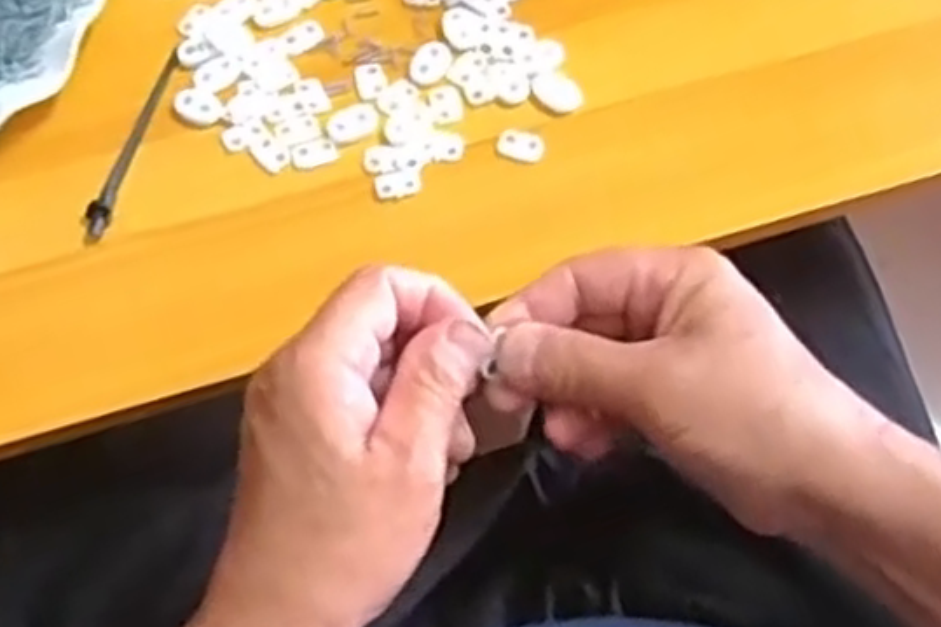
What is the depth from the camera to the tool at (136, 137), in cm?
51.4
